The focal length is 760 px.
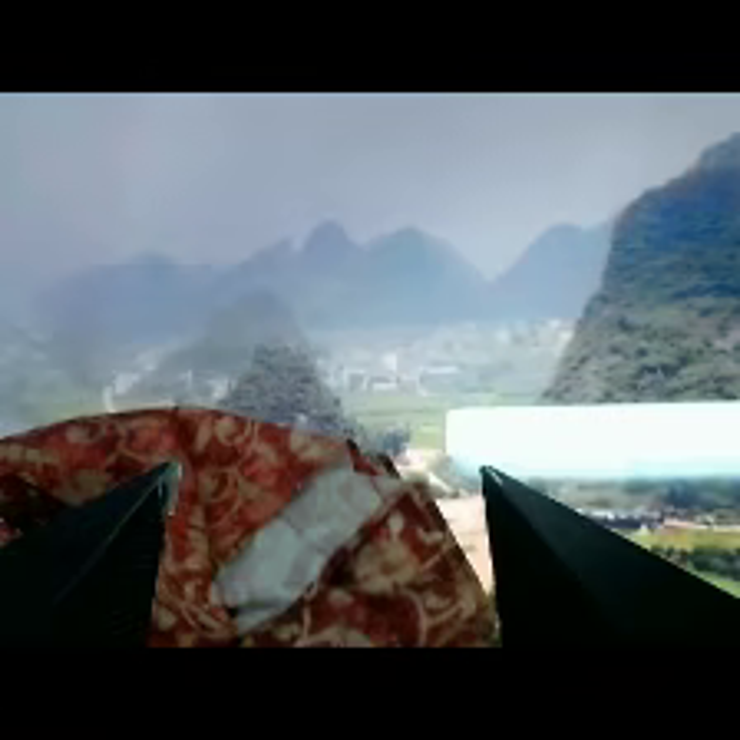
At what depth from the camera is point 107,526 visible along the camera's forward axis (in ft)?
0.429

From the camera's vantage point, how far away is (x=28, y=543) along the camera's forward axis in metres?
0.122

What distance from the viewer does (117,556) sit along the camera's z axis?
131mm

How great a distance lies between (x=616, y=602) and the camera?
105 mm

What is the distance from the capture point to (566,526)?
13.1cm

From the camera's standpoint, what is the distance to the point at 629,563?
4.61 inches

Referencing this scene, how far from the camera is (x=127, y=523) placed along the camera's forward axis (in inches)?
5.28

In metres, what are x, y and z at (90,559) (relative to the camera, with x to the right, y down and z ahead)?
(-0.037, 0.024, 0.120)

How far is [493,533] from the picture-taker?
0.155 m

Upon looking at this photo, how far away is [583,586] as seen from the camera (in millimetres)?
113
